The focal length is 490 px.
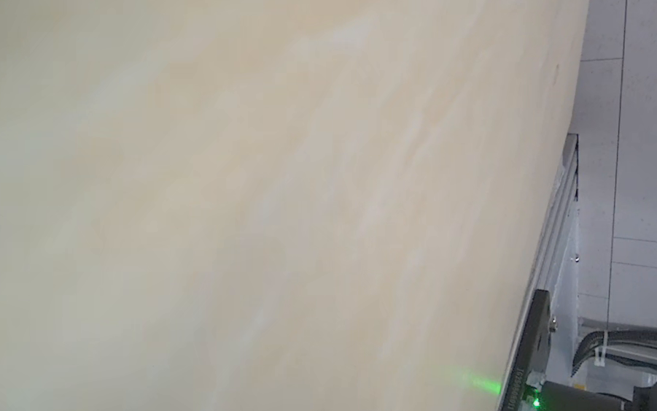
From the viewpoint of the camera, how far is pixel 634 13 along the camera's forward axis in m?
0.43

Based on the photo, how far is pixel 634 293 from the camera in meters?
0.61

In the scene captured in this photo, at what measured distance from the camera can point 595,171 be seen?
54.2cm

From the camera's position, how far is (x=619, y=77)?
0.47 metres

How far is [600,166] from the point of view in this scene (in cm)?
53.7

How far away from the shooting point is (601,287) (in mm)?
636

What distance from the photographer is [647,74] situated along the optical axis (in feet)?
1.51
